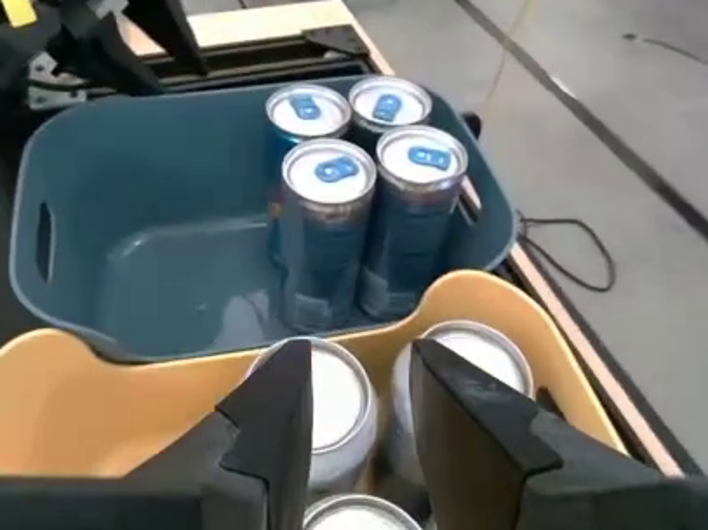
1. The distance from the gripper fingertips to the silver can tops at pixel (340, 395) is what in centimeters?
Roughly 13.7 centimeters
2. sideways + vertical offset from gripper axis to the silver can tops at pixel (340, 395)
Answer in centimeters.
Right: 0.4 centimeters and down: 7.9 centimeters
